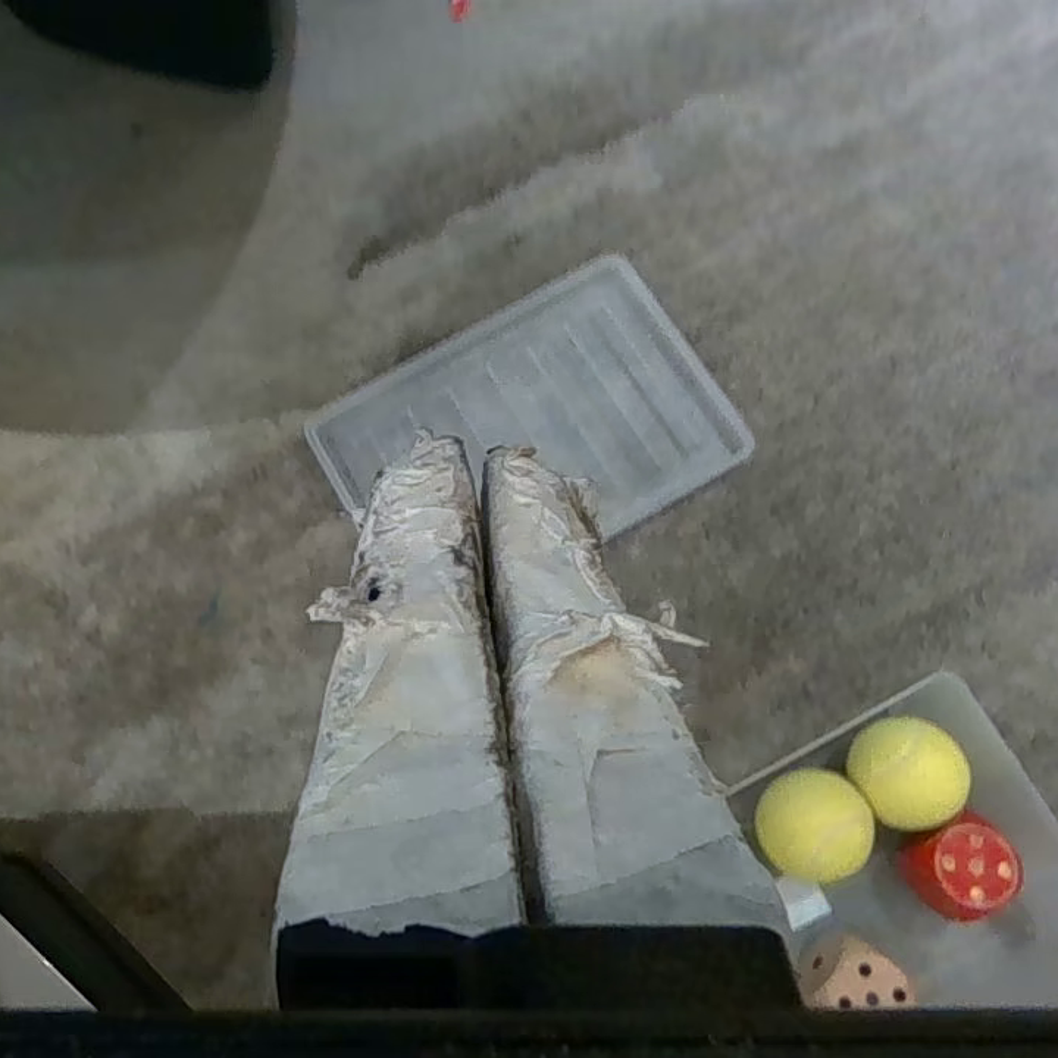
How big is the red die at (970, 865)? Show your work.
Real span ≈ 6.0 cm
Edge pixels: (917, 893), (1011, 845)
Span in pixels = √((1011 - 917)² + (893 - 845)²) = 106 px
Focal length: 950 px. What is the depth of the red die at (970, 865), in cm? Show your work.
Depth = focal length × real span / span in pixels = 950 × 6.0 / 106 = 53.8 cm
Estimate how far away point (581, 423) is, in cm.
69.6
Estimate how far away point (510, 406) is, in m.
0.704
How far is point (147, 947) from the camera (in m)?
0.628
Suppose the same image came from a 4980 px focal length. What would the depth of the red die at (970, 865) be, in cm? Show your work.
Depth = focal length × real span / span in pixels = 4980 × 6.0 / 106 = 281.9 cm
